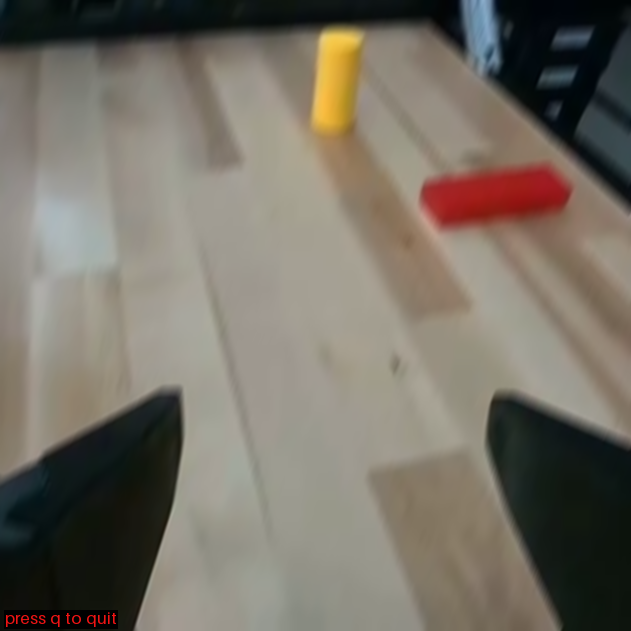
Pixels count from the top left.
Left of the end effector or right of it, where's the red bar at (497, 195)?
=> right
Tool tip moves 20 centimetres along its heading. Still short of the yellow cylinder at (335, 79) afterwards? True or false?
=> true
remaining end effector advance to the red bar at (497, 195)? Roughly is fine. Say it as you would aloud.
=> twenty-six centimetres
